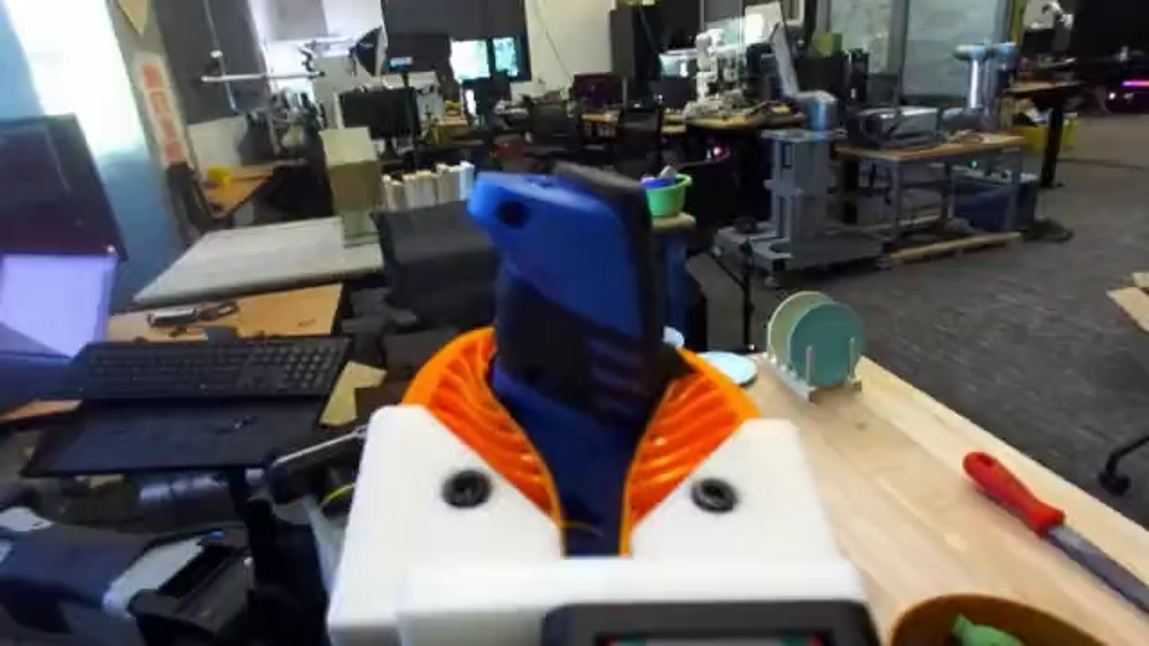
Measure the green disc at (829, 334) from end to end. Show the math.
True size ≈ 11.4 cm
Endpoints: (806, 382), (844, 306)
Size in pixels = √((844 − 806)² + (382 − 306)²) = 85 px
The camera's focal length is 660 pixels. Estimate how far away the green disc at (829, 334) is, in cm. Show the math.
Depth = focal length × true size / size in pixels = 660 × 11.4 / 85 = 88.5 cm
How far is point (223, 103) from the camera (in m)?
4.912
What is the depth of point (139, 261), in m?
2.561
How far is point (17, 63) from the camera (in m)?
2.413
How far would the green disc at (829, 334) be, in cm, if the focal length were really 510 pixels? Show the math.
Depth = focal length × true size / size in pixels = 510 × 11.4 / 85 = 68.4 cm
